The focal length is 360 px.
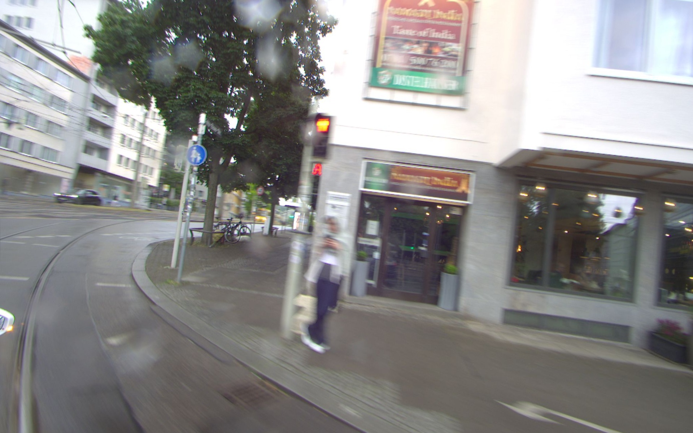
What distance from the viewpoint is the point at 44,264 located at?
7205 millimetres

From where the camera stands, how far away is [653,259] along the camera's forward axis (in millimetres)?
7080

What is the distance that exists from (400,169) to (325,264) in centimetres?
375

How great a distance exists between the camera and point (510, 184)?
7.32 meters

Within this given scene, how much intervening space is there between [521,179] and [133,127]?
57318mm

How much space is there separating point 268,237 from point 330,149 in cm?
1855

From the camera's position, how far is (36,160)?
124 feet

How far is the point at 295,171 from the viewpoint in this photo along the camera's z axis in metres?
23.6

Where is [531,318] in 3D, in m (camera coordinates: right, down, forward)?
(3.71, 1.79, 7.20)

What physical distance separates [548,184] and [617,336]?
10.5ft

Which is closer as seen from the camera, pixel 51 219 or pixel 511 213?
pixel 511 213

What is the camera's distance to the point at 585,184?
7.25 meters

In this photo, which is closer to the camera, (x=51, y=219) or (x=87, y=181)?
(x=51, y=219)

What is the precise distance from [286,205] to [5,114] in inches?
1114

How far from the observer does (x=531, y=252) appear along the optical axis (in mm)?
12137

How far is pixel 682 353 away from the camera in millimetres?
6225

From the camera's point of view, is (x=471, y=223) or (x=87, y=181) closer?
(x=471, y=223)

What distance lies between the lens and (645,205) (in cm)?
714

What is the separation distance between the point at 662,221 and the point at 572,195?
189 cm

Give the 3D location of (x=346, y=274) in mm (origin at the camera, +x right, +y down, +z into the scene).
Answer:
(-19, 573, 4397)

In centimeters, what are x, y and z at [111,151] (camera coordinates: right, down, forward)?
(-3135, -951, 4719)

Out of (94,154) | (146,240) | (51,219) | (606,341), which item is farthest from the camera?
(94,154)

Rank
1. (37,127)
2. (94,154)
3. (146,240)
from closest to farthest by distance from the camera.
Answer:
(146,240)
(37,127)
(94,154)
